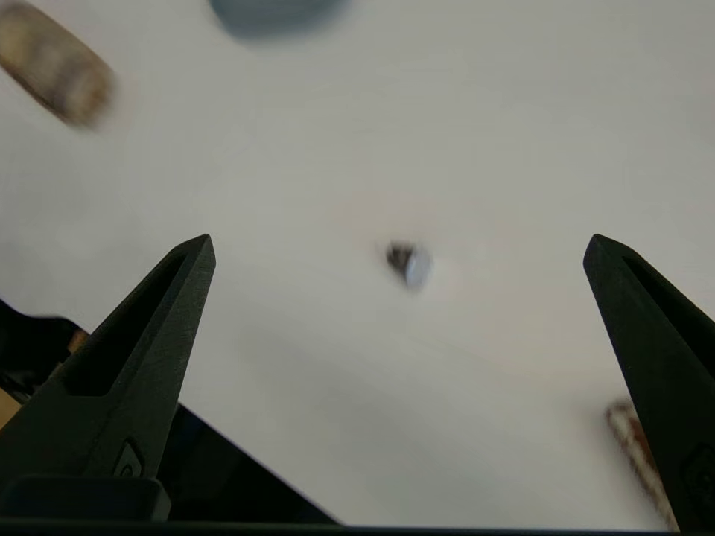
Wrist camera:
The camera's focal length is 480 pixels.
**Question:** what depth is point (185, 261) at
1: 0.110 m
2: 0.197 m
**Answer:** 1

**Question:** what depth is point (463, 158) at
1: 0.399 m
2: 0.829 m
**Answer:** 1

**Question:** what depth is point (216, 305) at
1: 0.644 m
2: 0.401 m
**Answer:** 2

